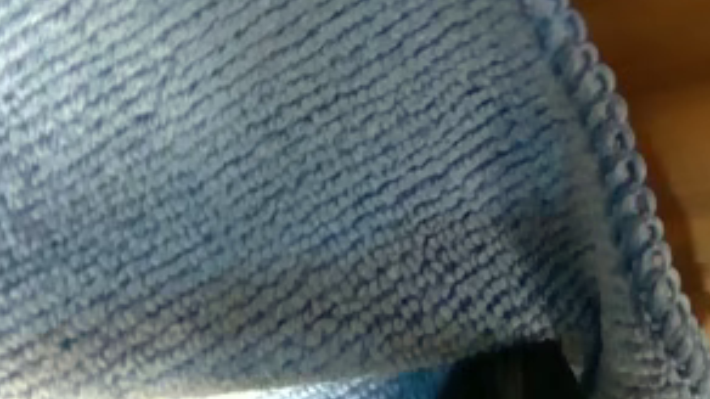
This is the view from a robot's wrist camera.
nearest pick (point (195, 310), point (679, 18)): point (679, 18)
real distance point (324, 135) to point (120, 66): 22 millimeters
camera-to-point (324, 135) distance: 86 millimeters
